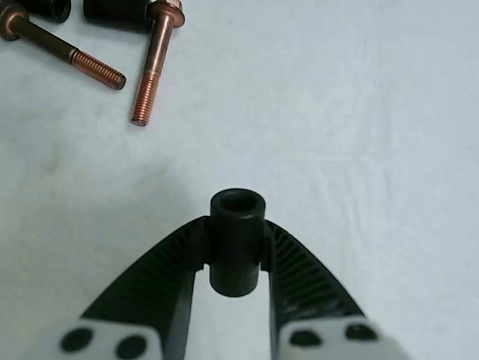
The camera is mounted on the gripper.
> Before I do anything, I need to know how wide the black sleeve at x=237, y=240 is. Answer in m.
0.020
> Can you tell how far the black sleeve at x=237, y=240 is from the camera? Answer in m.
0.120
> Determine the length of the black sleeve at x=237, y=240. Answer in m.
0.043
